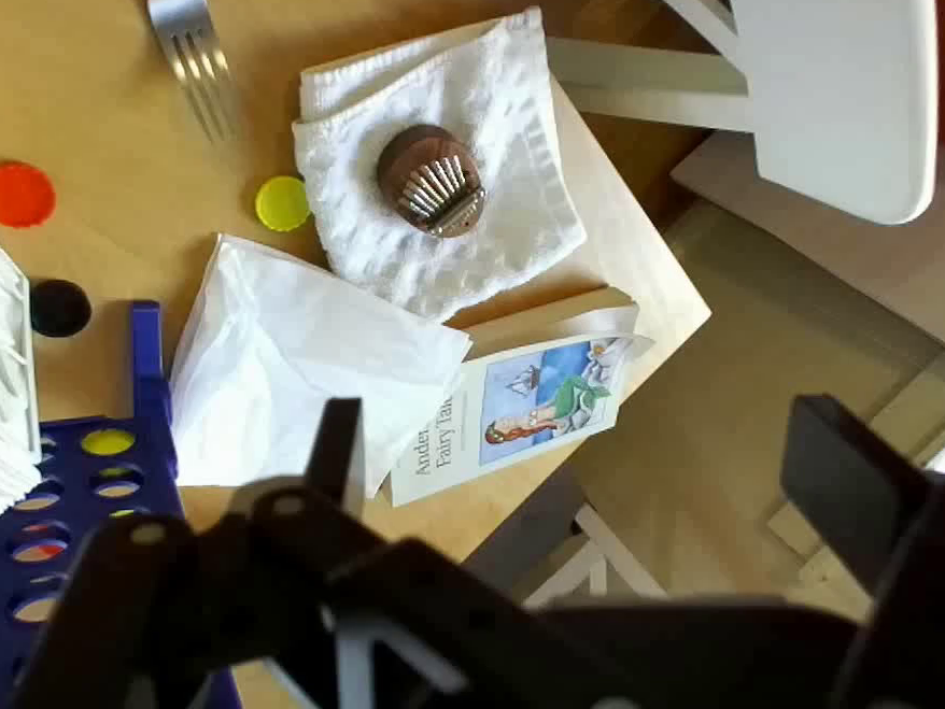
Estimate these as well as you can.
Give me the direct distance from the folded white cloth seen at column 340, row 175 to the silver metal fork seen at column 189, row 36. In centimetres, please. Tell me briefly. Approximately 10.1 centimetres.
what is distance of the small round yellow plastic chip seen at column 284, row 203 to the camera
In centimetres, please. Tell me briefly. 44.3 centimetres, roughly.
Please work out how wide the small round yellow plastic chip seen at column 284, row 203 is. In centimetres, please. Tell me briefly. Maybe 3.0 centimetres.
